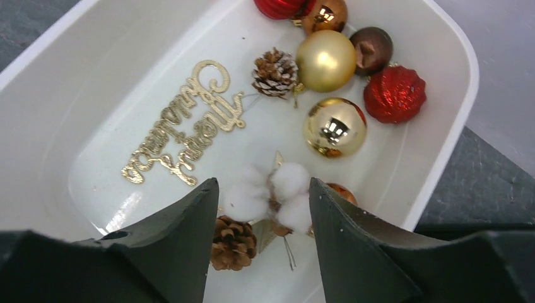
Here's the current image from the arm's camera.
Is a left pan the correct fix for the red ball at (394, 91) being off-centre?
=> no
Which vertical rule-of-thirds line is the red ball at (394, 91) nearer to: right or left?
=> right
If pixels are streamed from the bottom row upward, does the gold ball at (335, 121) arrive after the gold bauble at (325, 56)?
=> no
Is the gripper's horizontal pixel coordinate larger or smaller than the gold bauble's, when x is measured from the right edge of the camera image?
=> larger
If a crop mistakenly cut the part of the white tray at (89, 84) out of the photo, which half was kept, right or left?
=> right
